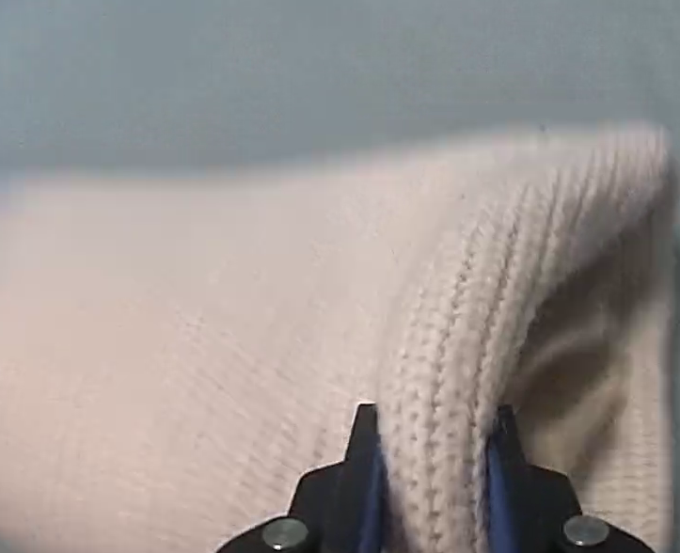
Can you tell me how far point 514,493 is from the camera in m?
0.090

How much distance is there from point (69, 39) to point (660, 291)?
0.493m

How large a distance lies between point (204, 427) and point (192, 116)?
0.687 ft

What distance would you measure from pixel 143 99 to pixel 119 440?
0.242 meters

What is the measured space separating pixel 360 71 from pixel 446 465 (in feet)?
0.801

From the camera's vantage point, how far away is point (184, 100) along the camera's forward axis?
1.087 feet

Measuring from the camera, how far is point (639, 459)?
0.138 m

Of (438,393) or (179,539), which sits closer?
(438,393)

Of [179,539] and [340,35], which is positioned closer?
[179,539]

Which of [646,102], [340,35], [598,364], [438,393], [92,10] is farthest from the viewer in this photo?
[92,10]

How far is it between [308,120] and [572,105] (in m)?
0.129

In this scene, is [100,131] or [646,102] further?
[100,131]

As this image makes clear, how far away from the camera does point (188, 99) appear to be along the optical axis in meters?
0.330

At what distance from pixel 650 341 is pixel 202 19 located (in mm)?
364

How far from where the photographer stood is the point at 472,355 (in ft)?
0.368

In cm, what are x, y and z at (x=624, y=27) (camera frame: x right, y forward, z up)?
(14.9, 26.7, 13.6)

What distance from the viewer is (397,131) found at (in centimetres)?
26.7

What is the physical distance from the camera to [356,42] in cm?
31.6

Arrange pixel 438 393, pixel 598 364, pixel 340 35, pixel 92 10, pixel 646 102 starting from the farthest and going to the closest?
pixel 92 10 → pixel 340 35 → pixel 646 102 → pixel 598 364 → pixel 438 393

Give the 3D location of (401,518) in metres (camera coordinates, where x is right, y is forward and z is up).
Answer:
(0.010, 0.101, -0.045)

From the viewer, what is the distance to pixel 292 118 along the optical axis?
0.293m

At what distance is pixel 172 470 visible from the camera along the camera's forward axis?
0.535ft

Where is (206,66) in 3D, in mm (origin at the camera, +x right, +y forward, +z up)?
(-87, 345, 131)
